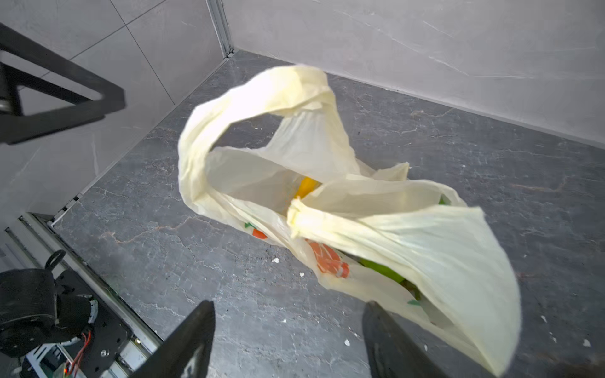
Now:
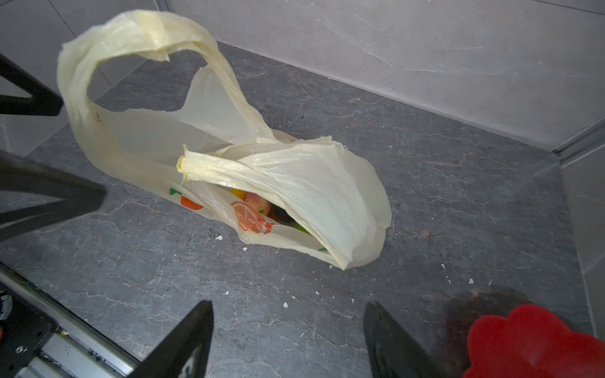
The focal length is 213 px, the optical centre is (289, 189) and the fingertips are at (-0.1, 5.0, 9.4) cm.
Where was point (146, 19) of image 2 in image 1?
[286, 75]
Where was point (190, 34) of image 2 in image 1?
[320, 85]
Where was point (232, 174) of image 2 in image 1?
[357, 238]
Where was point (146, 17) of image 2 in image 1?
[287, 73]
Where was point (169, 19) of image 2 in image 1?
[303, 71]
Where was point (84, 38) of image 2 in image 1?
[220, 100]
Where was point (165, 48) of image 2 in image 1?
[298, 105]
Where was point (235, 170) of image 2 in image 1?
[361, 234]
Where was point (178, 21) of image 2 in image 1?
[310, 73]
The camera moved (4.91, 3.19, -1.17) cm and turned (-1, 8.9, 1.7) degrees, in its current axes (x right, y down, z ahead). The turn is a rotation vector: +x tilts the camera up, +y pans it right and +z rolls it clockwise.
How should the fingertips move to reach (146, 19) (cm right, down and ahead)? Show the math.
Match in image 1: (286, 75)
Lens distortion: small
Corrected for the turn = (286, 75) rotated by (1, -8.9, -1.7) degrees = (249, 69)
Disparity in x = 249 − 146 = 103 px
Pixels from centre = 249 − 289 = -40 px
Depth = (focal length × move right − pixels from centre × move ahead) ÷ disparity = (213 × 4.91 − (-40) × (-1.17)) ÷ 103 = (1045.83 − 46.8) ÷ 103 = 999.03 ÷ 103 = 9.7 cm
Right of the camera ≈ -6.5 cm
Down from the camera ≈ -7.3 cm
Offset = (right, down, depth) − fingertips = (-6.5, -7.3, 9.7) − (-0.1, 5.0, 9.4) = (-6.4, -12.3, 0.3) cm
If I closed now, would that point be between the fingertips? no
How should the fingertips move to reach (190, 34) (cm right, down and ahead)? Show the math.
Match in image 1: (320, 85)
Lens distortion: small
Corrected for the turn = (320, 85) rotated by (1, -8.9, -1.7) degrees = (284, 81)
Disparity in x = 284 − 190 = 94 px
Pixels from centre = 284 − 289 = -5 px
Depth = (focal length × move right − pixels from centre × move ahead) ÷ disparity = (213 × 4.91 − (-5) × (-1.17)) ÷ 94 = (1045.83 − 5.85) ÷ 94 = 1039.98 ÷ 94 = 11.1 cm
Right of the camera ≈ -5.2 cm
Down from the camera ≈ -7.6 cm
Offset = (right, down, depth) − fingertips = (-5.2, -7.6, 11.1) − (-0.1, 5.0, 9.4) = (-5.1, -12.6, 1.7) cm
If I closed now, would that point be between the fingertips? no
